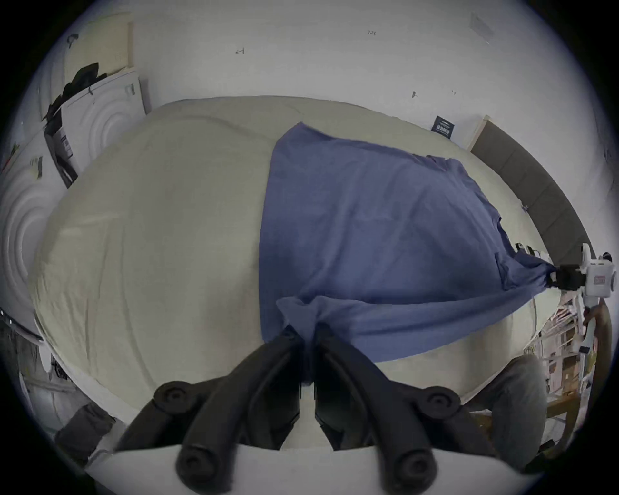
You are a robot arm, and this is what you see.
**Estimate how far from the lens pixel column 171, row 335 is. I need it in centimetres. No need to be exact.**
Approx. 14 cm.

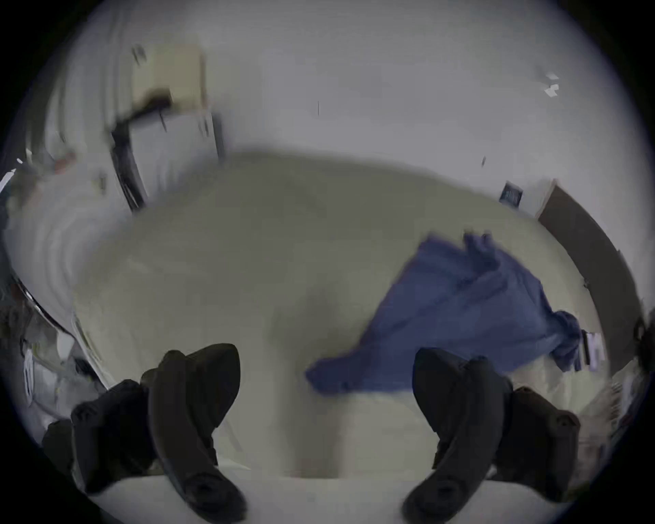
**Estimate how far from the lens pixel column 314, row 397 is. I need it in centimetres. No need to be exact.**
Approx. 20 cm.

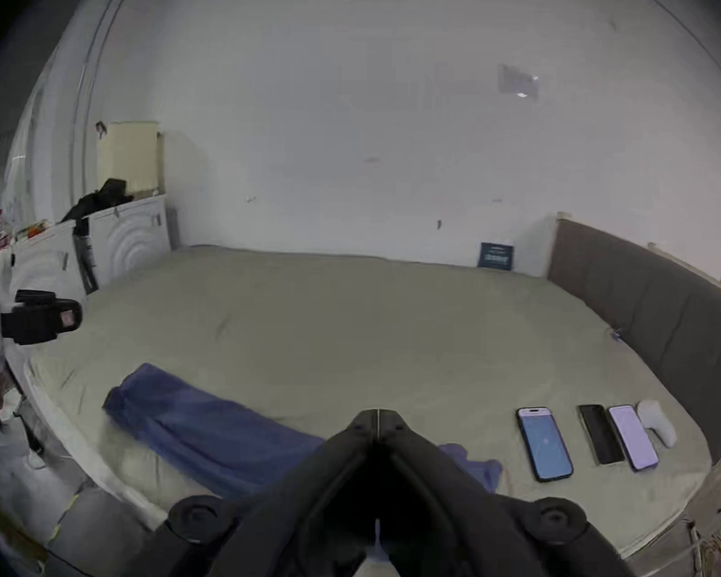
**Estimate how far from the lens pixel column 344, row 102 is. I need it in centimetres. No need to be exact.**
Approx. 101 cm.

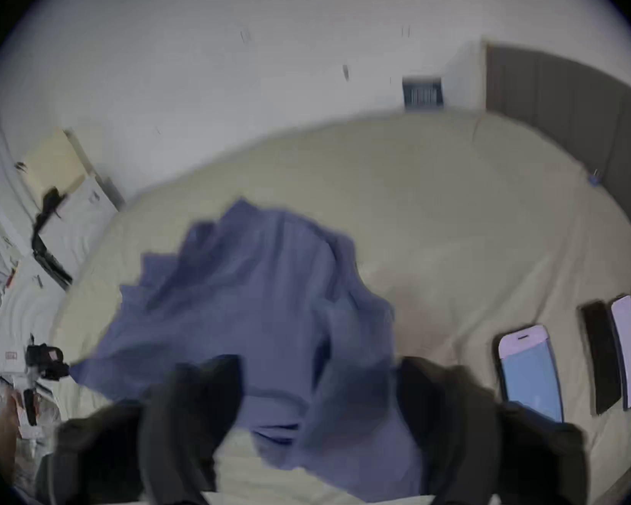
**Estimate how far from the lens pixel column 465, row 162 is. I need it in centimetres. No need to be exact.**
Approx. 35 cm.

